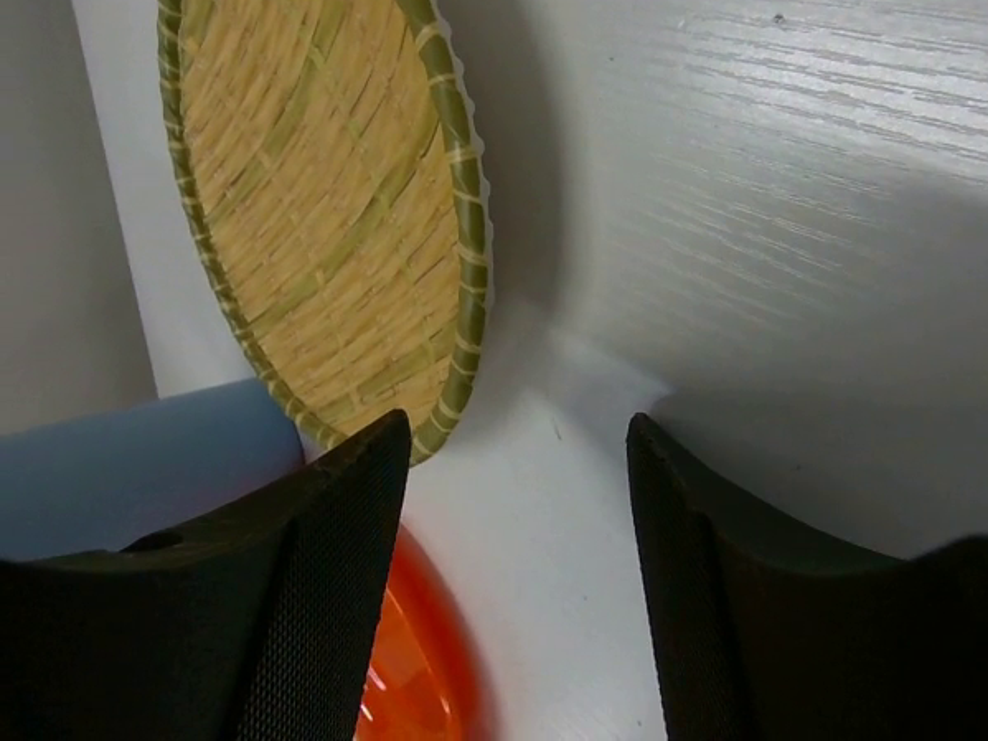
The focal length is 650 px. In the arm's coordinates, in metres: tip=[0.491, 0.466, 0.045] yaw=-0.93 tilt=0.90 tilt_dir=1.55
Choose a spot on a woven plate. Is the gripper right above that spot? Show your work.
Woven plate: at (315, 197)
Where the gripper would land: (575, 396)
Offset right in the image ≈ -0.101 m
Offset up in the image ≈ 0.040 m
Image right, in the arm's axes = (cos(yaw), sin(yaw)) = (cos(-0.93), sin(-0.93)) = (0.598, -0.802)
Image up, in the arm's axes = (-sin(yaw), cos(yaw)) = (0.802, 0.598)
Move = offset right × image right + offset up × image up = -0.101 × (0.598, -0.802) + 0.040 × (0.802, 0.598) = (-0.028, 0.105) m
Goal = tip + move = (0.491, 0.466) + (-0.028, 0.105) = (0.463, 0.571) m
Distance to move = √((-0.028)² + 0.105²) = 0.109 m
Lined up (within 0.02 m)? 0.109 ≥ 0.02, so no
